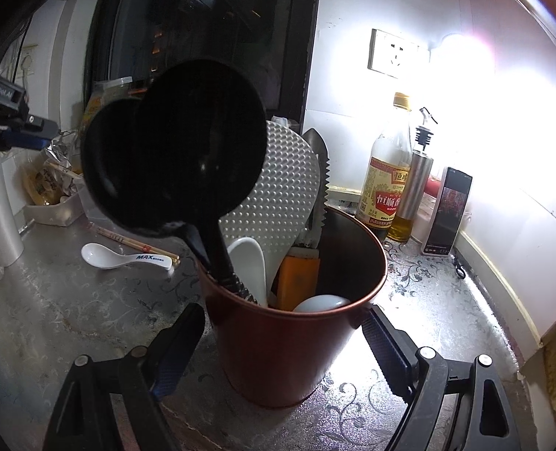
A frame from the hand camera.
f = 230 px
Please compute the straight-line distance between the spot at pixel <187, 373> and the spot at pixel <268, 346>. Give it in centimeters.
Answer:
12.7 centimeters
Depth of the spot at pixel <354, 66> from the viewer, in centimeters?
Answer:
29.2 centimeters
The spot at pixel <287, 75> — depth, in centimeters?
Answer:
39.2 centimeters
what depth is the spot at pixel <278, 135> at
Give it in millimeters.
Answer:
114 millimeters
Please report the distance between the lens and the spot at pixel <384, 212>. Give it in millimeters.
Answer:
311 millimeters
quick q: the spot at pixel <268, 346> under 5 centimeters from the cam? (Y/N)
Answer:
N
